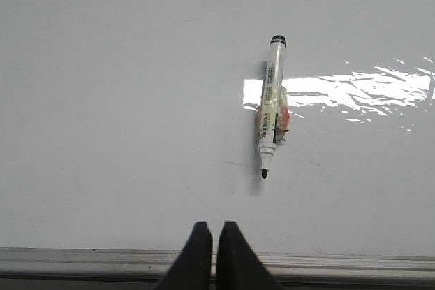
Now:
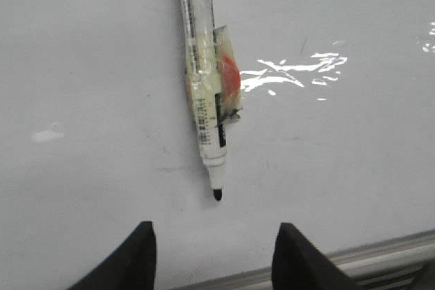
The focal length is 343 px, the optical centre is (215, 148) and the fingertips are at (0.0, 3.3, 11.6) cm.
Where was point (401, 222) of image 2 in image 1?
[390, 241]
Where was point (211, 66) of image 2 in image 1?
[277, 98]
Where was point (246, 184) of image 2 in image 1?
[281, 185]
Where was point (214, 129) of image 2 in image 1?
[272, 130]
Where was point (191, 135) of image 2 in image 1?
[252, 145]
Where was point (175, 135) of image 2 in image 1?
[242, 144]
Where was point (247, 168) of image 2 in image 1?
[284, 175]
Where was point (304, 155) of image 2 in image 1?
[323, 176]
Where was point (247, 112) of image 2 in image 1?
[289, 142]
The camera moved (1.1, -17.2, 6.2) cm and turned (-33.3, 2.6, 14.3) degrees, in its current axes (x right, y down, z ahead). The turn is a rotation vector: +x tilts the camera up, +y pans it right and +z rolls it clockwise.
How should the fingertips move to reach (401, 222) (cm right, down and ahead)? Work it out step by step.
Match in image 1: (390, 241)
Lens distortion: small
Corrected for the turn = (390, 241) rotated by (33.3, -2.6, -14.3) degrees = (371, -9)
Shift in y = -9 - 222 = -231 px
Pixels from centre = -9 - 148 = -157 px
Depth = (focal length * move down - pixels from centre * move ahead) / shift = (343 * (-17.2) - (-157) * 6.2) / (-231) = (-5899.6 - (-973.4)) / (-231) = -4926.2 / (-231) = 21.3 cm
Right of the camera ≈ 11.4 cm
Down from the camera ≈ 4.5 cm
From the fingertips = (right, down, depth) - fingertips = (11.4, 4.5, 21.3) - (0.0, 3.3, 11.6) = (11.4, 1.2, 9.7) cm
Between the fingers? no
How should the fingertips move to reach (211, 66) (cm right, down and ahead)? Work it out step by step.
Match in image 1: (277, 98)
Lens distortion: small
Corrected for the turn = (277, 98) rotated by (33.3, -2.6, -14.3) degrees = (229, -172)
Shift in y = -172 - 66 = -238 px
Pixels from centre = -172 - 148 = -320 px
Depth = (focal length * move down - pixels from centre * move ahead) / shift = (343 * (-17.2) - (-320) * 6.2) / (-238) = (-5899.6 - (-1984)) / (-238) = -3915.6 / (-238) = 16.5 cm
Right of the camera = (x - centre x) * depth / focal length = (211 - 215) * 16.5 / 343 = -0.2 cm
Down from the camera = (y - centre y) * depth / focal length = (66 - 148) * 16.5 / 343 = -3.9 cm
From the fingertips = (right, down, depth) - fingertips = (-0.2, -3.9, 16.5) - (0.0, 3.3, 11.6) = (-0.2, -7.2, 4.9) cm
Between the fingers? no
